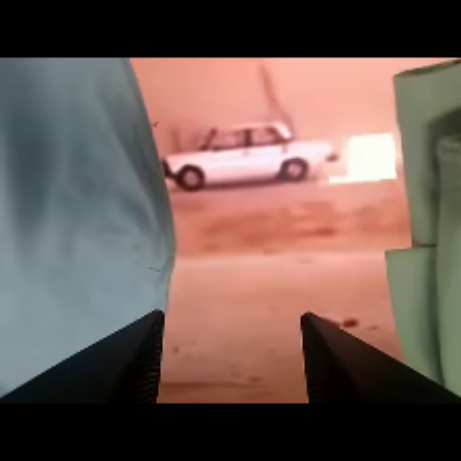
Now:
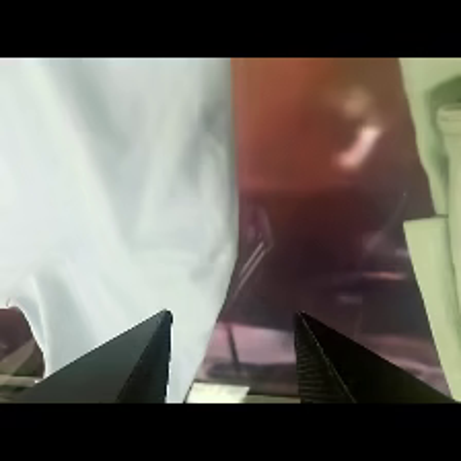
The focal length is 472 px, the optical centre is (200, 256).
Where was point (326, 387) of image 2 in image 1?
on the gripper
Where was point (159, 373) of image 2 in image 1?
on the gripper
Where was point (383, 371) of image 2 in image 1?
on the gripper
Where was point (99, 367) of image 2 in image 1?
on the gripper
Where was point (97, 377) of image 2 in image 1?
on the gripper
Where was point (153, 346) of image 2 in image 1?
on the gripper
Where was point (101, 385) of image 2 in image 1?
on the gripper
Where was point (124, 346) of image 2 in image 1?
on the gripper
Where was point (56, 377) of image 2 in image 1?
on the gripper
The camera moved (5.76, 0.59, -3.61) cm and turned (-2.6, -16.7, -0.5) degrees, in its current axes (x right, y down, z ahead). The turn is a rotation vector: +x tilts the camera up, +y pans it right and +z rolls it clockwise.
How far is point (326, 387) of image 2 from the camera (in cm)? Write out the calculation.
Match in image 1: it moves with the camera, so can't triangulate
Depth by eye ≈ 13.7 cm
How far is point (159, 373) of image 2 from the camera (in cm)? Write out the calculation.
Match in image 1: it moves with the camera, so can't triangulate
Depth by eye ≈ 15.2 cm
